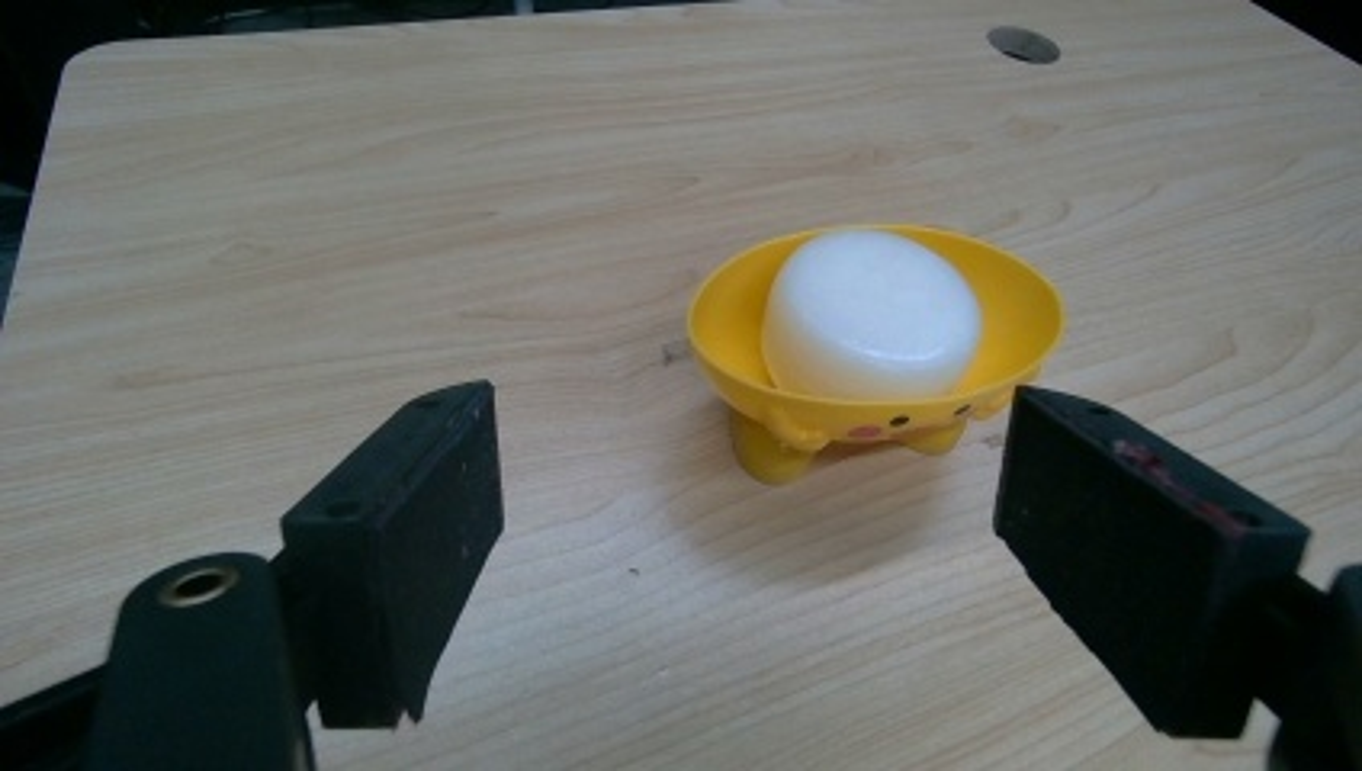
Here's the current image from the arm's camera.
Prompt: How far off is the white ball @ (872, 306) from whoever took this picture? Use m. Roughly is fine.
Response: About 0.21m.

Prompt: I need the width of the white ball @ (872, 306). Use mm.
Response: About 64mm.

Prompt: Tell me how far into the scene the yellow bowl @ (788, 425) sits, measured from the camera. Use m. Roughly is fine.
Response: About 0.20m.

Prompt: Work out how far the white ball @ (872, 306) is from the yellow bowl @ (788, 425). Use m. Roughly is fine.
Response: About 0.04m.

